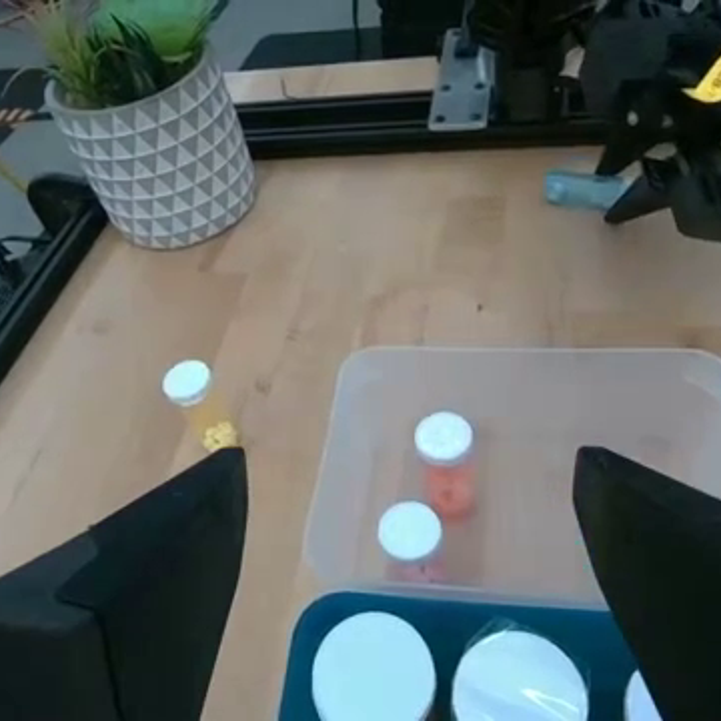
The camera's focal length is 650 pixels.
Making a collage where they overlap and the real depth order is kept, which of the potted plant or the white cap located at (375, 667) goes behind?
The potted plant.
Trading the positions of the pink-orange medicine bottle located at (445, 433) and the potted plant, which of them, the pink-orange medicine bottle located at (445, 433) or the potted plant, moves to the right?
The potted plant.
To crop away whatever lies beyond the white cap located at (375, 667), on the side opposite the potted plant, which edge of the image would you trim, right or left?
Right.
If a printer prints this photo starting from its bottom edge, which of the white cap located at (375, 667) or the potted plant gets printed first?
The white cap.
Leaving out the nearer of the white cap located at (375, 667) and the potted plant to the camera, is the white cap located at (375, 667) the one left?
No.
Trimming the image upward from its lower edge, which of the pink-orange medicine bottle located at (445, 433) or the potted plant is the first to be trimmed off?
The pink-orange medicine bottle.
